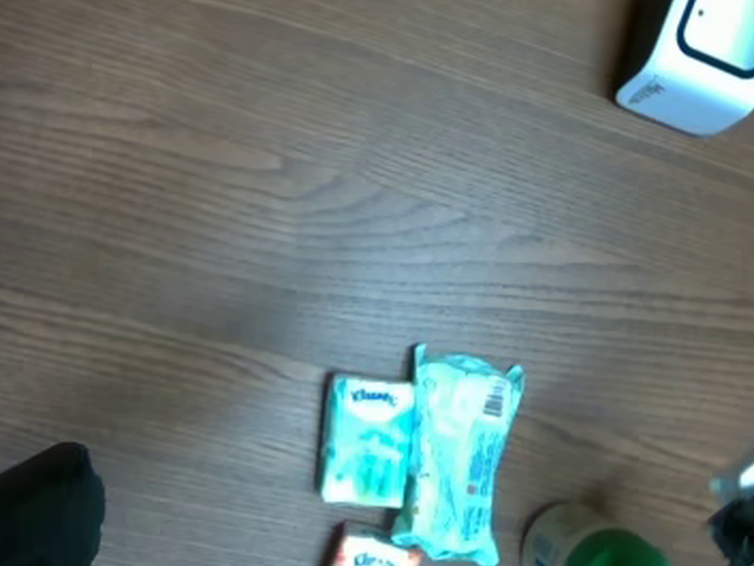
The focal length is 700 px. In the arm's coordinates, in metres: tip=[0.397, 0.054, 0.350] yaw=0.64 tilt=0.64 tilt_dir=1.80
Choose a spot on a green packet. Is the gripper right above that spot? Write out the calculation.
Green packet: pixel (468, 396)
Spot straight below the gripper: (272, 357)
Error right in the picture ≈ 0.121 m
Error up in the picture ≈ -0.024 m
Picture right, in the arm's axes = (cos(yaw), sin(yaw)) = (cos(0.64), sin(0.64)) = (0.802, 0.597)
Picture up, in the arm's axes = (-sin(yaw), cos(yaw)) = (-0.597, 0.802)
Move = error right × picture right + error up × picture up = 0.121 × (0.802, 0.597) + (-0.024) × (-0.597, 0.802) = (0.111, 0.053) m
New position = tip + move = (0.397, 0.054) + (0.111, 0.053) = (0.508, 0.107) m
Length of the move = √(0.111² + 0.053²) = 0.123 m
Lined up (within 0.02 m)? 0.123 ≥ 0.02, so no
